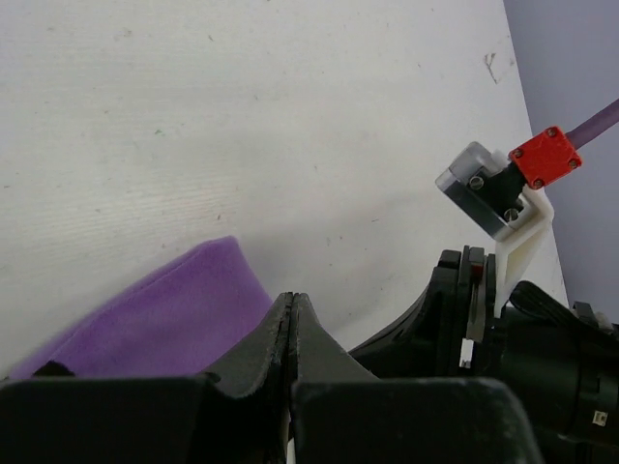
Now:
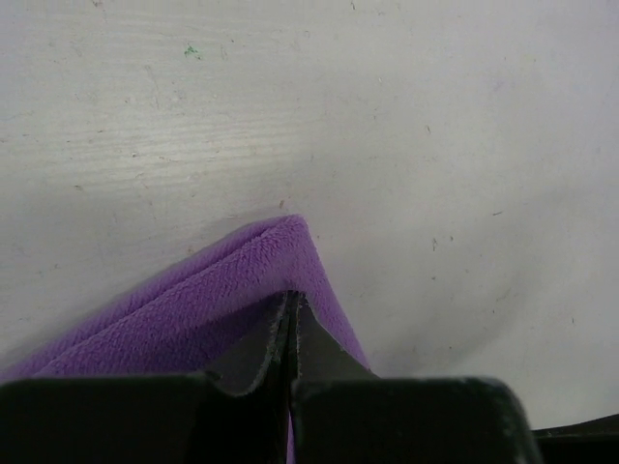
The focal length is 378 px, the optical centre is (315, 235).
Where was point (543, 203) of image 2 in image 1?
[411, 213]
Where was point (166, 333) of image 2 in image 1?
[151, 295]
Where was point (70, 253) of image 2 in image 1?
[93, 248]
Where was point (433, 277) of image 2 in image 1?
[330, 264]
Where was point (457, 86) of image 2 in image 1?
[334, 139]
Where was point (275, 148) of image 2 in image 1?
[212, 184]
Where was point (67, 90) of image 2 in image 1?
[90, 158]
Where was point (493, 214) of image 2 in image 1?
[372, 221]
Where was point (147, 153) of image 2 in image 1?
[135, 190]
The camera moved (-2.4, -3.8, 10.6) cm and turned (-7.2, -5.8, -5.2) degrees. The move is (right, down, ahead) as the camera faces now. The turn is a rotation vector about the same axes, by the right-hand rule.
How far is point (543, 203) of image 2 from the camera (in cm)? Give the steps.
Match in image 1: (411, 213)
Lens distortion: small
With the camera's turn undone = (411, 213) rotated by (7.2, 5.8, 5.2) degrees = (459, 174)
Parallax in x = 459 - 543 = -84 px
Pixels from centre = 459 - 315 = 144 px
Depth = (focal length × move right - pixels from centre × move ahead) / parallax = (378 × (-2.4) - 144 × 10.6) / (-84) = (-907.2 - 1526.4) / (-84) = -2433.6 / (-84) = 29.0 cm
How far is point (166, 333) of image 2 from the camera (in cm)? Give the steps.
Match in image 1: (151, 295)
Lens distortion: small
With the camera's turn undone = (151, 295) rotated by (7.2, 5.8, 5.2) degrees = (194, 233)
Parallax in y = 233 - 333 = -100 px
Pixels from centre = 233 - 235 = -2 px
Depth = (focal length × move down - pixels from centre × move ahead) / parallax = (378 × (-3.8) - (-2) × 10.6) / (-100) = (-1436.4 - (-21.2)) / (-100) = -1415.2 / (-100) = 14.2 cm
